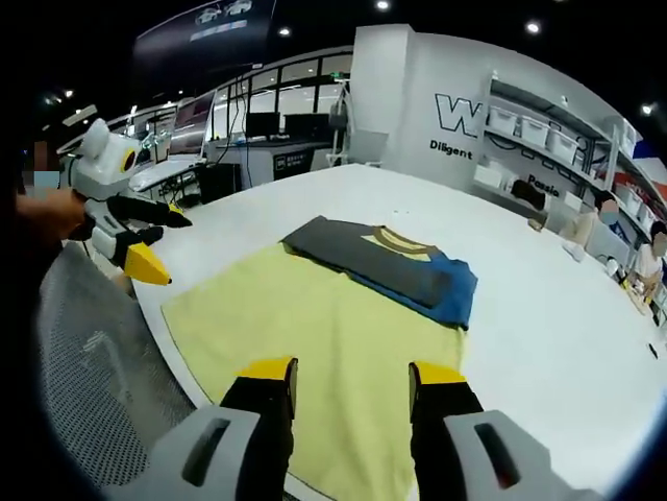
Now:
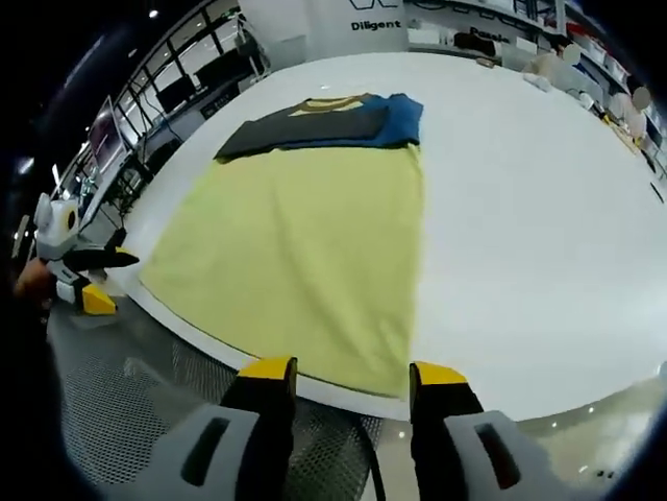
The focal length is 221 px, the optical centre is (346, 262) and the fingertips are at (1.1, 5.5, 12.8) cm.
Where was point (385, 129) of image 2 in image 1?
[443, 302]
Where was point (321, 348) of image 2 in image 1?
[338, 474]
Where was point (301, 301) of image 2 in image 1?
[334, 434]
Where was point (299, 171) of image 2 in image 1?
[361, 314]
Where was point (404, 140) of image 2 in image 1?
[457, 323]
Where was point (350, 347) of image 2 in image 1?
[364, 479]
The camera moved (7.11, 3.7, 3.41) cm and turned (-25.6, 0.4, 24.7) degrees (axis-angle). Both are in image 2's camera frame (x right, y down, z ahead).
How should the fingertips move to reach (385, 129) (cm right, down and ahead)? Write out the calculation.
Match in image 1: (443, 302)
Lens distortion: too large to triangulate
Depth by eye ≈ 24.2 cm
Right of the camera ≈ 4.9 cm
Down from the camera ≈ -16.8 cm
Offset = (right, down, depth) - fingertips = (4.9, -16.8, 24.2) - (1.1, 5.5, 12.8) = (3.8, -22.3, 11.4) cm
Between the fingers? no
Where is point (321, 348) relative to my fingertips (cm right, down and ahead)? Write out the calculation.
Match in image 1: (338, 474)
Lens distortion: too large to triangulate
Depth by eye ≈ 14.2 cm
Right of the camera ≈ -1.7 cm
Down from the camera ≈ 5.9 cm
Offset = (right, down, depth) - fingertips = (-1.7, 5.9, 14.2) - (1.1, 5.5, 12.8) = (-2.8, 0.4, 1.4) cm
Between the fingers? maybe
